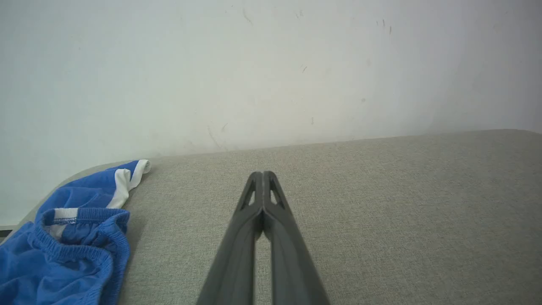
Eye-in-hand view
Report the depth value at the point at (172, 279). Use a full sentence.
The distance between the lens and the point at (172, 279) is 21.7 centimetres.
